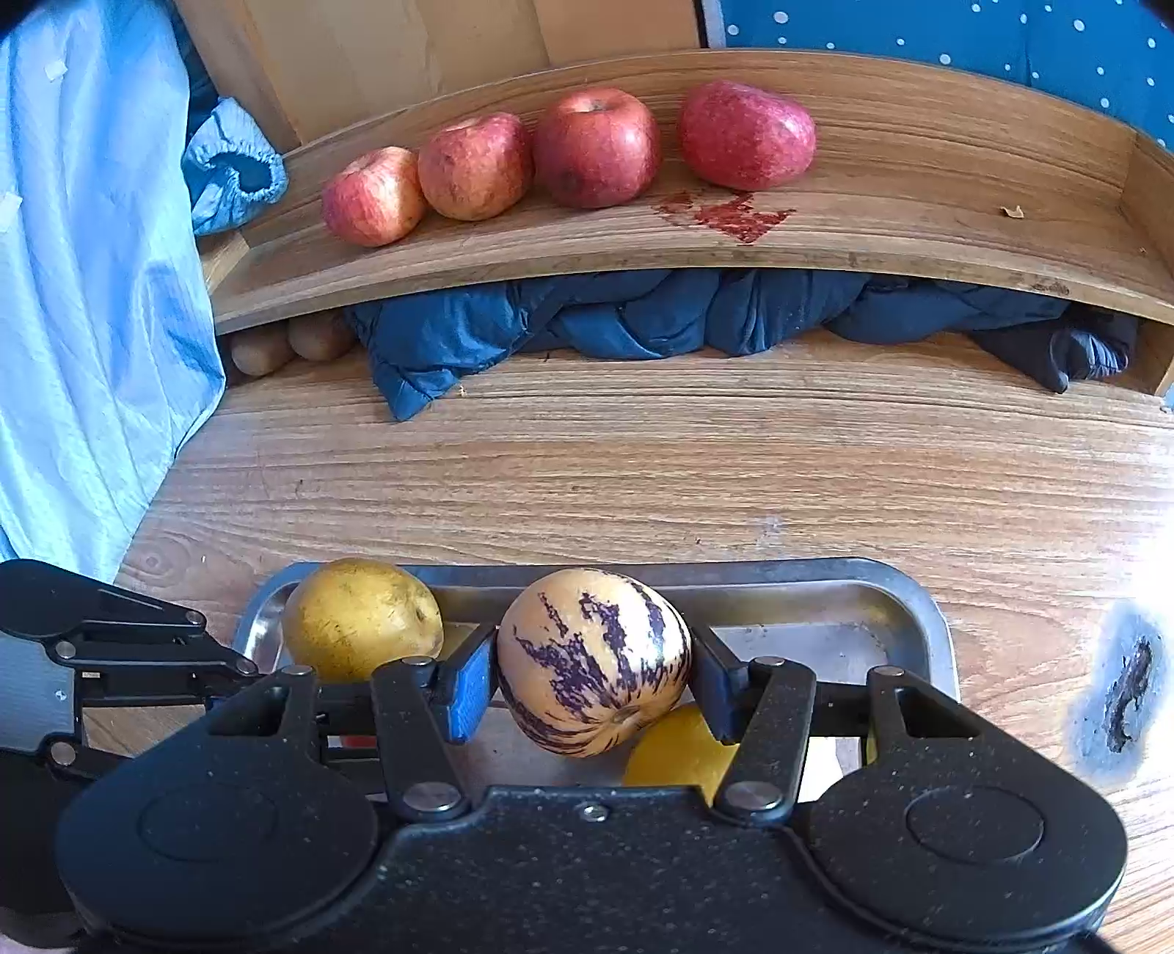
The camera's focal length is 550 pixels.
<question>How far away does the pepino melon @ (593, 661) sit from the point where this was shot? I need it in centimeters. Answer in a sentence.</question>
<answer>In camera coordinates, the pepino melon @ (593, 661) has a depth of 11.3 cm.</answer>
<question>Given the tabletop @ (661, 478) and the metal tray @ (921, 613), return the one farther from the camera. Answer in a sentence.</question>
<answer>Of the tabletop @ (661, 478) and the metal tray @ (921, 613), the more distant from the viewpoint is the tabletop.</answer>
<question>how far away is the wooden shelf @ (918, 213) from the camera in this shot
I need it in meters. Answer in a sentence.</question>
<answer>Looking through the camera, the wooden shelf @ (918, 213) is about 0.213 m away.</answer>
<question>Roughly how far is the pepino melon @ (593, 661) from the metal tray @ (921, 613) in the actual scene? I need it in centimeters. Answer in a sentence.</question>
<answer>The actual distance between the pepino melon @ (593, 661) and the metal tray @ (921, 613) is close to 12.9 cm.</answer>
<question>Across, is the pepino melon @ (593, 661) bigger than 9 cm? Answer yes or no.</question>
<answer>no</answer>
